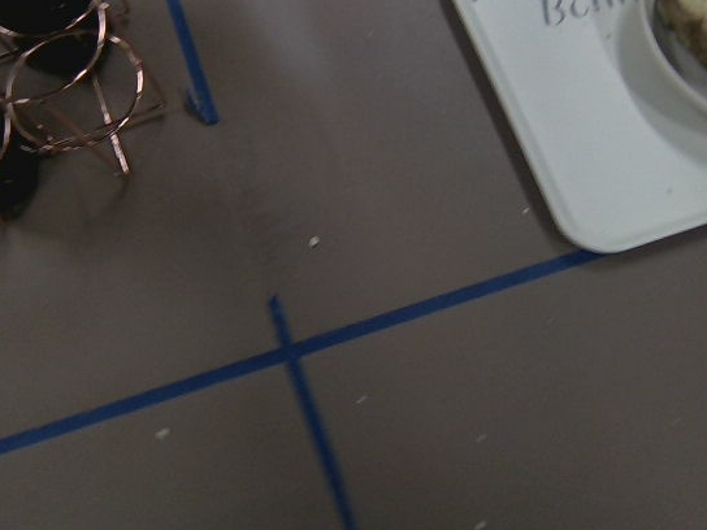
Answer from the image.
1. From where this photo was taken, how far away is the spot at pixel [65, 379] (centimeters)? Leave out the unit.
38.6
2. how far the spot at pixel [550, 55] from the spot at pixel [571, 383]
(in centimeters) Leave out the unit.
23.7
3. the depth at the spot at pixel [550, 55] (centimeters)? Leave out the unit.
44.6
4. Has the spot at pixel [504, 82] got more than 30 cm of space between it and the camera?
Yes.
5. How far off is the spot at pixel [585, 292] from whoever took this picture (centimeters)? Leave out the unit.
40.3
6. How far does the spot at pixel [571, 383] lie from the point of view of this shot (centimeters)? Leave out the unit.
38.9
